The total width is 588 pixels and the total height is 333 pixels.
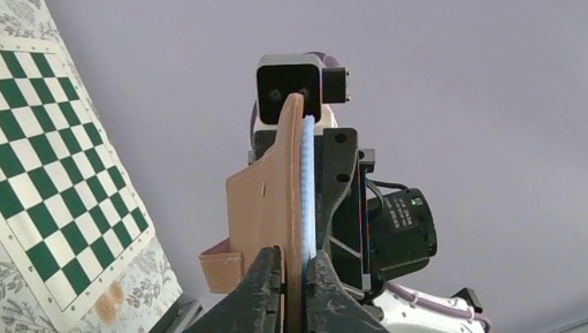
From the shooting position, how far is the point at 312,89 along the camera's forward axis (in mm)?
319

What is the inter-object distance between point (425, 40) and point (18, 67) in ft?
1.927

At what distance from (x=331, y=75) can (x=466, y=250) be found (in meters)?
0.597

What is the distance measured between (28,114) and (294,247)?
0.592 m

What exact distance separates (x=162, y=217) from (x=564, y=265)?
68.6 cm

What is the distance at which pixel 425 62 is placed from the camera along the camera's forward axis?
2.630ft

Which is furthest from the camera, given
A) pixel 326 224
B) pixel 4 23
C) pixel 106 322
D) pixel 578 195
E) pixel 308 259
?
pixel 578 195

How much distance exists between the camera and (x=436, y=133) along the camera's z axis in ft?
2.659

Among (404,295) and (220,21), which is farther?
(220,21)

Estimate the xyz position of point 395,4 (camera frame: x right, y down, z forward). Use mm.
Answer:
(161, -256, 797)

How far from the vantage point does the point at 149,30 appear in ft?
2.719

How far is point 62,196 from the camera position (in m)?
0.607

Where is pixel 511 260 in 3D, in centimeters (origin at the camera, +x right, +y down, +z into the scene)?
(36.8, 15.9, 82.0)

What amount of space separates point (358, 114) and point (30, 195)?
1.621 ft

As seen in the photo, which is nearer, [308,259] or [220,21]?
[308,259]

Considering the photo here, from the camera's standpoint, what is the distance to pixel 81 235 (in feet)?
1.996

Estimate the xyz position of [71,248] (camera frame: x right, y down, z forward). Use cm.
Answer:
(-26.1, 9.6, 57.7)

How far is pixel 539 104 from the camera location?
79.3 cm

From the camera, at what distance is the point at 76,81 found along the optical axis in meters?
0.781

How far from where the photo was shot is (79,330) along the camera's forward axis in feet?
1.734

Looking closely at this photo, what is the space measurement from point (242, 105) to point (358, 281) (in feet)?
1.945

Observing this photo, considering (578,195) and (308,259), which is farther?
(578,195)

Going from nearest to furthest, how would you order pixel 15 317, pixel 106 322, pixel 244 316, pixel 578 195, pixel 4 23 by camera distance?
pixel 244 316, pixel 15 317, pixel 106 322, pixel 4 23, pixel 578 195
